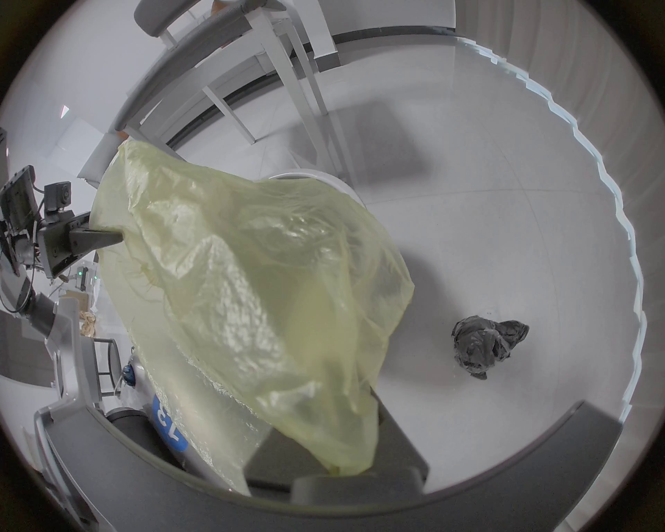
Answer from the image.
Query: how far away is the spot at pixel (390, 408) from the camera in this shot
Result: approximately 302 millimeters
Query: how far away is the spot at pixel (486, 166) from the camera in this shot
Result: approximately 352 millimeters
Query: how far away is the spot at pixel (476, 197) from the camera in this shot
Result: approximately 346 millimeters
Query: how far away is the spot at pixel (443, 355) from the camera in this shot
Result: approximately 300 millimeters
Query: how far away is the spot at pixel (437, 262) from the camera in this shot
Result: approximately 345 millimeters
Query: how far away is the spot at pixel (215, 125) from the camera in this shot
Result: approximately 906 millimeters
